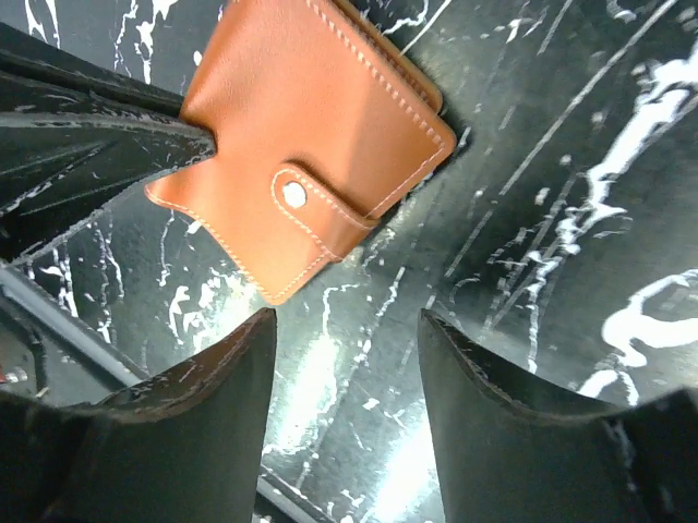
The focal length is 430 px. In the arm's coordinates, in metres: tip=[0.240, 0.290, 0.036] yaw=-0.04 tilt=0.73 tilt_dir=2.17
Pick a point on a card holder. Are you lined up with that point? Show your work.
Card holder: at (325, 124)
Going straight down, the gripper lands at: (378, 297)
Gap right in the image ≈ -0.010 m
Gap up in the image ≈ 0.066 m
Image right, in the arm's axes = (cos(yaw), sin(yaw)) = (cos(-0.04), sin(-0.04)) = (0.999, -0.040)
Image up, in the arm's axes = (-sin(yaw), cos(yaw)) = (0.040, 0.999)
Move = gap right × image right + gap up × image up = -0.010 × (0.999, -0.040) + 0.066 × (0.040, 0.999) = (-0.007, 0.066) m
Goal = tip + move = (0.240, 0.290) + (-0.007, 0.066) = (0.233, 0.356) m
Length of the move = √((-0.007)² + 0.066²) = 0.066 m
Lined up (within 0.02 m)? 0.066 ≥ 0.02, so no
